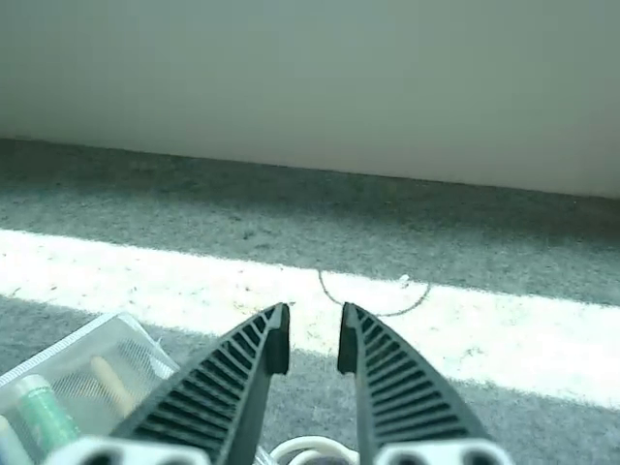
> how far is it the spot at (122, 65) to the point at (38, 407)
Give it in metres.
0.362
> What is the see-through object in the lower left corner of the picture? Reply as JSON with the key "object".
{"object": "mesh container"}
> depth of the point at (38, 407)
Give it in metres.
0.258
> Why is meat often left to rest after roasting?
Resting helps the meat hold on to its juices when it is cut.
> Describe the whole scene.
A gripper with two dark, ridged fingers reaches over a grey, carpet-like surface in front of a plain pale wall. A bright band of light crosses the surface, with a thin dark curve lying on it. Several items are partly visible along the bottom edge of the view.
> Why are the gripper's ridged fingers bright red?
They aren't red; they're black.
